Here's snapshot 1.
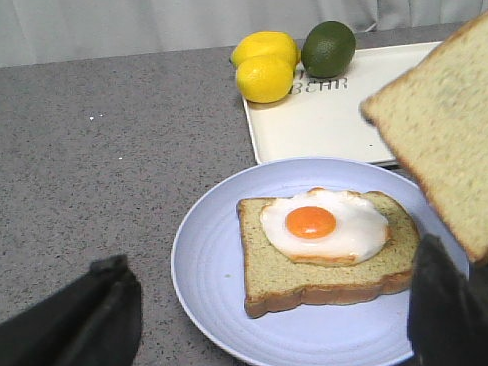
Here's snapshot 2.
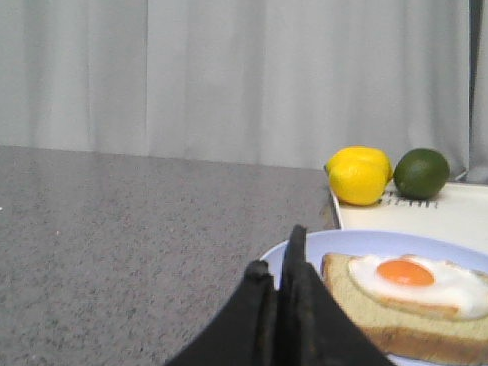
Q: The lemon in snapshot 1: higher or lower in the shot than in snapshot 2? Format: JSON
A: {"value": "higher"}
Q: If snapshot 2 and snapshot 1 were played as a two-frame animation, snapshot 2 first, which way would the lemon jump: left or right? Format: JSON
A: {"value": "left"}
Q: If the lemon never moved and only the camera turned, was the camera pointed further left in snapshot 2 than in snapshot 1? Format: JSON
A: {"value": "yes"}
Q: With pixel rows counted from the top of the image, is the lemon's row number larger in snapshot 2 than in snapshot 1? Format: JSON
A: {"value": "yes"}
